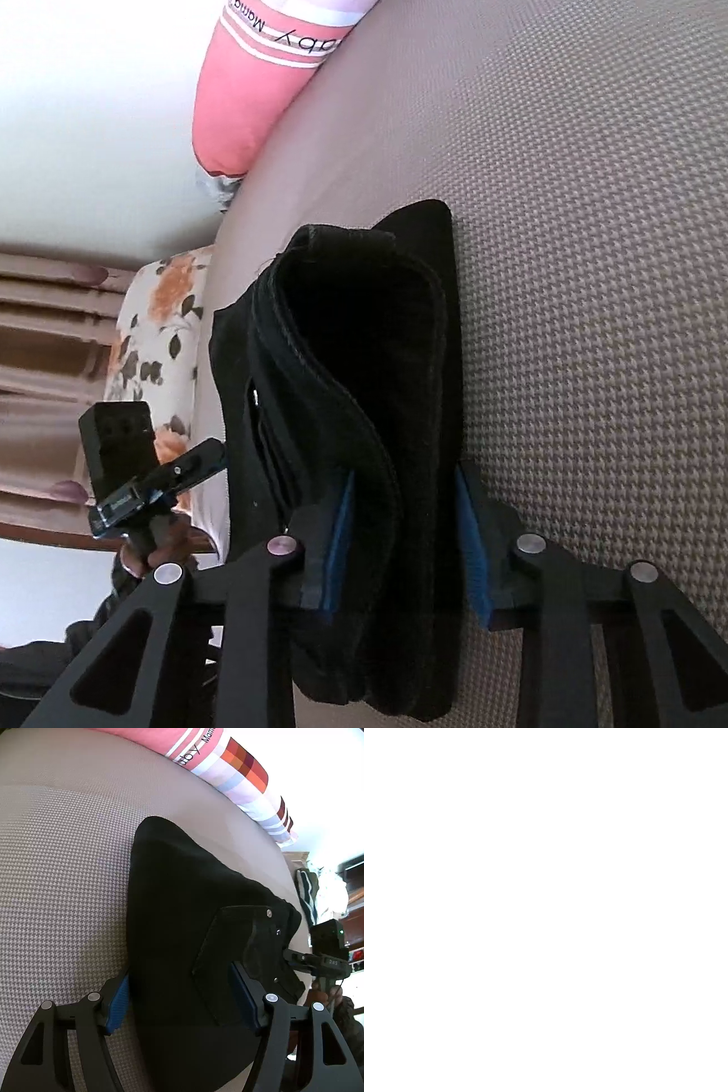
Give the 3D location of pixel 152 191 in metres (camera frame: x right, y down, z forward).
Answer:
(-0.512, -0.407, 0.752)

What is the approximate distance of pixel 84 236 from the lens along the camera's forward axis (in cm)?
92.4

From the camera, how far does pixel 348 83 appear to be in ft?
0.877

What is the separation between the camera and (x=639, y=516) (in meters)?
0.067

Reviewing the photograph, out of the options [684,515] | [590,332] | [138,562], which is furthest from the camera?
[138,562]

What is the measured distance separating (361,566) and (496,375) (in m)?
0.071

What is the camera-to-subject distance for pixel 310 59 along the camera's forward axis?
13.39 inches

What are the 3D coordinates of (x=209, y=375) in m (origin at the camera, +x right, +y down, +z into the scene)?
(-0.250, 0.018, 0.589)

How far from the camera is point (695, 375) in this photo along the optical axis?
0.200 feet

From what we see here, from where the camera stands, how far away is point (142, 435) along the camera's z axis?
0.327 metres

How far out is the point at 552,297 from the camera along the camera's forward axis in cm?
9.8

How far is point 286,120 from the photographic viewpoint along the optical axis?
429 millimetres

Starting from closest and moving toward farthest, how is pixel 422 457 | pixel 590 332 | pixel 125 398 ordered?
pixel 590 332 < pixel 422 457 < pixel 125 398

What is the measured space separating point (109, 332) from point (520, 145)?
49.40 inches

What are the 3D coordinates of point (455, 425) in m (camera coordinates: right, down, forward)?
(0.029, 0.019, 0.119)

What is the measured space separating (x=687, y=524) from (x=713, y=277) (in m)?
0.056

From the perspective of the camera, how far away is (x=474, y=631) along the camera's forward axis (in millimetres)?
100

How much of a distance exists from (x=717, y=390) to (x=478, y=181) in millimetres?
108

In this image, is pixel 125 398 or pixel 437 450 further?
pixel 125 398

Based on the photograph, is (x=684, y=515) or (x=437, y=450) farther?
(x=437, y=450)

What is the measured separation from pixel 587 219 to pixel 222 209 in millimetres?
788

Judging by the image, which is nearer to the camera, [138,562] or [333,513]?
[333,513]

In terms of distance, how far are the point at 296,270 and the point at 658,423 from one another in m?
0.099
